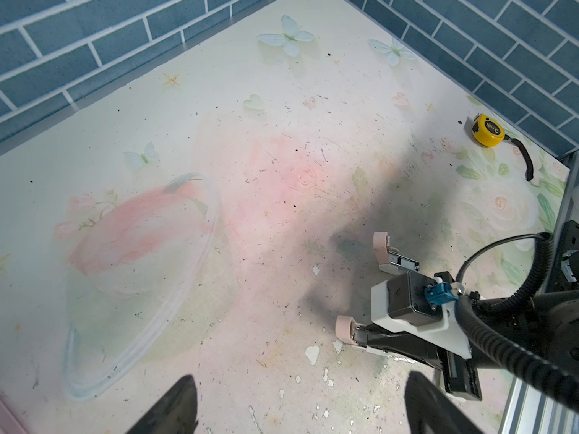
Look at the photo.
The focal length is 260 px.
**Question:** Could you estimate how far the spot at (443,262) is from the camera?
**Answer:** 39.2 centimetres

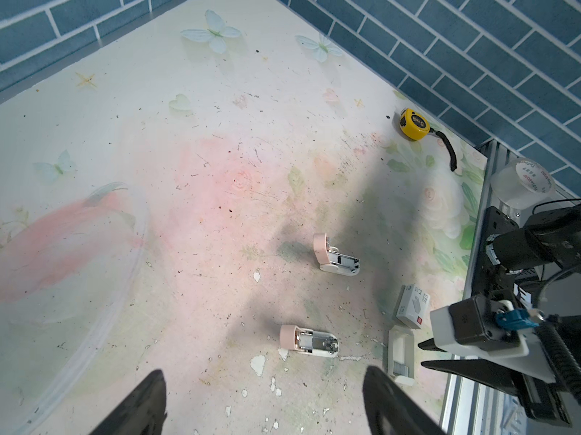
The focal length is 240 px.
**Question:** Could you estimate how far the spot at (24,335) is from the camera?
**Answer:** 21.2 centimetres

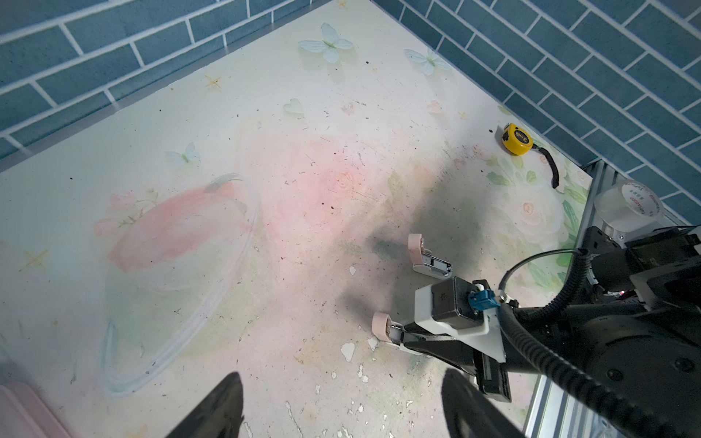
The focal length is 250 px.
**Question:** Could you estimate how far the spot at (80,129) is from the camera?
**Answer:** 33.6 centimetres

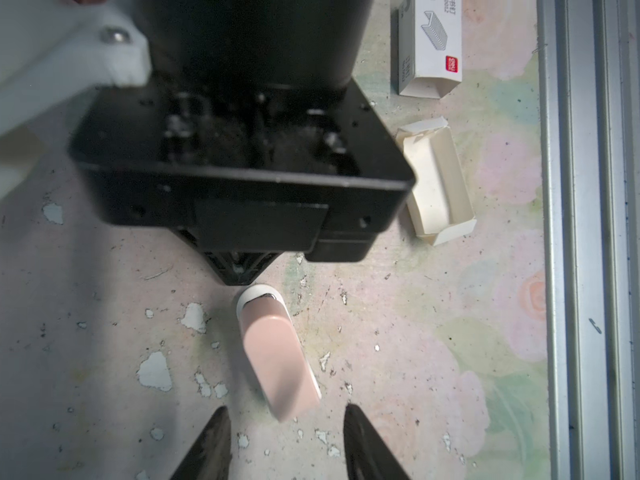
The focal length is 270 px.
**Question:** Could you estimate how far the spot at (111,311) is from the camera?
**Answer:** 13.3 centimetres

